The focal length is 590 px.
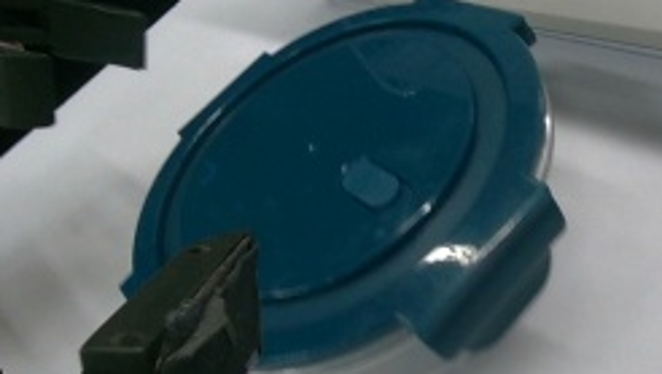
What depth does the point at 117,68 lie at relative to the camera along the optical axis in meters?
0.494

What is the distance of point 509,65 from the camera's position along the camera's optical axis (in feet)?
0.567

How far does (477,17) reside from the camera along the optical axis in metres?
0.198

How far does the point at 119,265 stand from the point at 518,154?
0.811 ft

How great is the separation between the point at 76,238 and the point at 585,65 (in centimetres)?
29.8

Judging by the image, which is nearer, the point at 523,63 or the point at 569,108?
the point at 523,63

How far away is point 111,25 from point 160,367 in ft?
0.719

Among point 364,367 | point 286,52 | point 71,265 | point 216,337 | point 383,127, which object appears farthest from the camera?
point 71,265

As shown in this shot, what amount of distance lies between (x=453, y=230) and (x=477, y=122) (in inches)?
1.46

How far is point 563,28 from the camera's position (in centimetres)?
26.5

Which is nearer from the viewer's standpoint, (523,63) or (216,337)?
(216,337)

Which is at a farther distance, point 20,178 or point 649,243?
point 20,178

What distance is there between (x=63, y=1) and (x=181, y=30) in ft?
0.764

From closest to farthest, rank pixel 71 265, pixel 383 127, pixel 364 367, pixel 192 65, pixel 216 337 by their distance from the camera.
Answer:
1. pixel 216 337
2. pixel 364 367
3. pixel 383 127
4. pixel 71 265
5. pixel 192 65

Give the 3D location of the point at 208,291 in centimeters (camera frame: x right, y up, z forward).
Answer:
(-1.6, -1.4, 8.0)

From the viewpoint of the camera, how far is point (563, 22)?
0.862ft

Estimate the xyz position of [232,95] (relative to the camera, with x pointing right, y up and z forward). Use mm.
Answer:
(-37, 35, 239)

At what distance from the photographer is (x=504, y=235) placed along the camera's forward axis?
139mm

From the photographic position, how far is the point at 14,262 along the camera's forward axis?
0.384 m

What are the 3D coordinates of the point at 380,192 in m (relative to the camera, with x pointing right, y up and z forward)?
(0.014, -0.002, 0.163)

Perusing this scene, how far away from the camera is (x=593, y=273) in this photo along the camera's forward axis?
0.191 meters

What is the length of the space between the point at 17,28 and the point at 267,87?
0.106 meters

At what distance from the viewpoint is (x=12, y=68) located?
18.6cm
